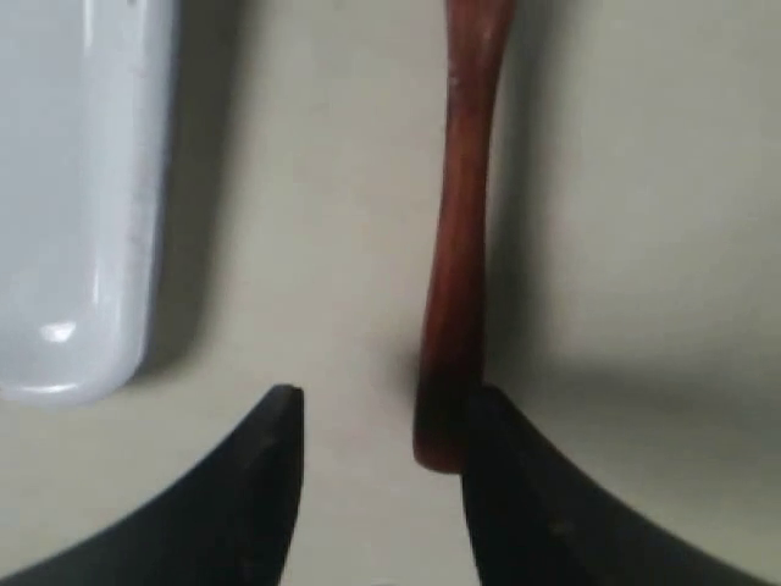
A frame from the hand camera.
Is the white tray at (86, 183) less than 1 inch from where the fingers end? (Y/N)
N
aligned with the spoon at (458, 244) within 1.1 inches? (Y/N)
N
